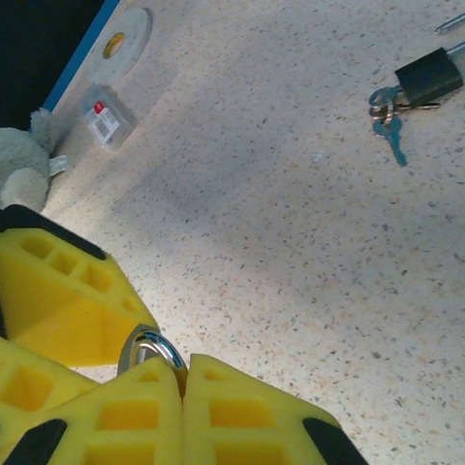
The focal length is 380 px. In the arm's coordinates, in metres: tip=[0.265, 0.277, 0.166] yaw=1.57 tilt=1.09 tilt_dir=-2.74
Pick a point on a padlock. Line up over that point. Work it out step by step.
Padlock: pixel (429, 77)
Spot straight below the gripper: (357, 407)
Offset right in the picture ≈ 0.086 m
Offset up in the picture ≈ 0.177 m
Picture right, in the arm's axes = (cos(yaw), sin(yaw)) = (cos(1.57), sin(1.57)) = (0.001, 1.000)
Picture up, in the arm's axes = (-sin(yaw), cos(yaw)) = (-1.000, 0.001)
Move = offset right * picture right + offset up * picture up = 0.086 * (0.001, 1.000) + 0.177 * (-1.000, 0.001) = (-0.177, 0.086) m
Target = tip + move = (0.265, 0.277) + (-0.177, 0.086) = (0.088, 0.363) m
Length of the move = sqrt((-0.177)^2 + 0.086^2) = 0.197 m
Lined up to begin with (within 0.02 m)? 0.197 >= 0.02, so no
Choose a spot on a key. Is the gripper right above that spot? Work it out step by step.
Key: pixel (387, 131)
Spot straight below the gripper: (357, 407)
Offset right in the picture ≈ 0.056 m
Offset up in the picture ≈ 0.159 m
Picture right, in the arm's axes = (cos(yaw), sin(yaw)) = (cos(1.57), sin(1.57)) = (0.001, 1.000)
Picture up, in the arm's axes = (-sin(yaw), cos(yaw)) = (-1.000, 0.001)
Move = offset right * picture right + offset up * picture up = 0.056 * (0.001, 1.000) + 0.159 * (-1.000, 0.001) = (-0.159, 0.056) m
Target = tip + move = (0.265, 0.277) + (-0.159, 0.056) = (0.106, 0.333) m
Length of the move = sqrt((-0.159)^2 + 0.056^2) = 0.169 m
Lined up (within 0.02 m)? 0.169 >= 0.02, so no
